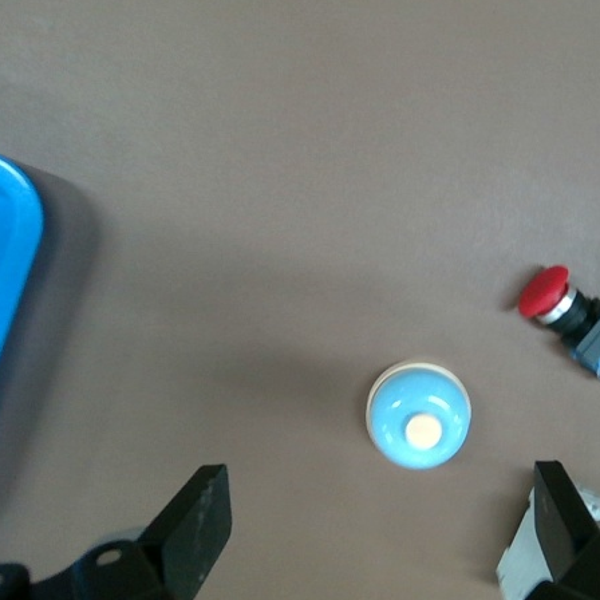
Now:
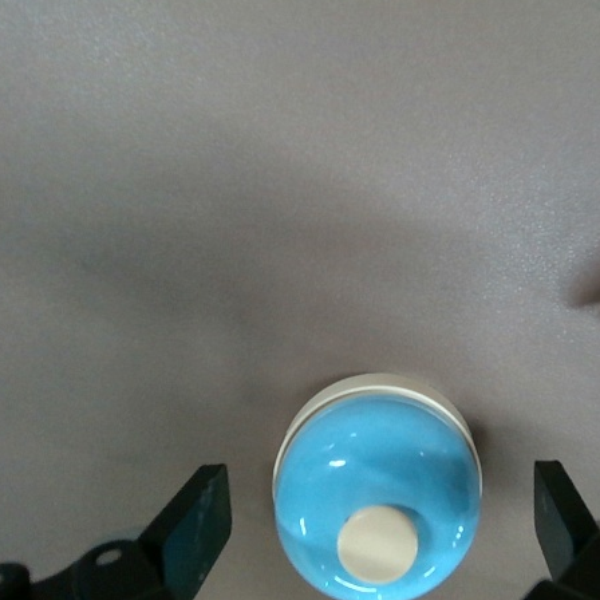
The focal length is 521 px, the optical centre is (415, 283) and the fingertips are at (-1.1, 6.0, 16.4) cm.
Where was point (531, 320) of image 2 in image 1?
[482, 322]
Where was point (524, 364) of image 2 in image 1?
[482, 344]
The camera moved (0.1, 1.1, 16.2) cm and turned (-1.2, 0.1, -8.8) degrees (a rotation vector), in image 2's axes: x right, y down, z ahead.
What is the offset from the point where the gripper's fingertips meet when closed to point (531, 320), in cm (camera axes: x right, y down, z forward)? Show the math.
Match in image 1: (482, 322)
Lens distortion: small
Without the rotation = (482, 322) rotated by (1.2, -0.1, 8.8) degrees = (475, 321)
Parallax in x = 475 - 531 = -56 px
Pixels from centre = 475 - 415 = 60 px
Depth = (focal length · move right - pixels from centre · move ahead) / parallax = (521 · 0.1 - 60 · 16.2) / (-56) = (52.1 - 972) / (-56) = -919.9 / (-56) = 16.4 cm
Right of the camera = (x - centre x) · depth / focal length = (531 - 415) · 16.4 / 521 = 3.7 cm
Down from the camera = (y - centre y) · depth / focal length = (320 - 283) · 16.4 / 521 = 1.2 cm
Offset = (right, down, depth) - fingertips = (3.7, 1.2, 16.4) - (-1.1, 6.0, 16.4) = (4.8, -4.8, 0.0) cm
Would closing now pinch that exact spot? no
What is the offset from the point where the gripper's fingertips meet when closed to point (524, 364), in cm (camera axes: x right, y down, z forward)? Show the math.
Match in image 1: (482, 344)
Lens distortion: small
Without the rotation = (482, 344) rotated by (1.2, -0.1, 8.8) degrees = (472, 342)
Parallax in x = 472 - 524 = -52 px
Pixels from centre = 472 - 415 = 57 px
Depth = (focal length · move right - pixels from centre · move ahead) / parallax = (521 · 0.1 - 57 · 16.2) / (-52) = (52.1 - 923.4) / (-52) = -871.3 / (-52) = 16.8 cm
Right of the camera = (x - centre x) · depth / focal length = (524 - 415) · 16.8 / 521 = 3.5 cm
Down from the camera = (y - centre y) · depth / focal length = (364 - 283) · 16.8 / 521 = 2.6 cm
Offset = (right, down, depth) - fingertips = (3.5, 2.6, 16.8) - (-1.1, 6.0, 16.4) = (4.6, -3.4, 0.4) cm
Would closing now pinch that exact spot? no
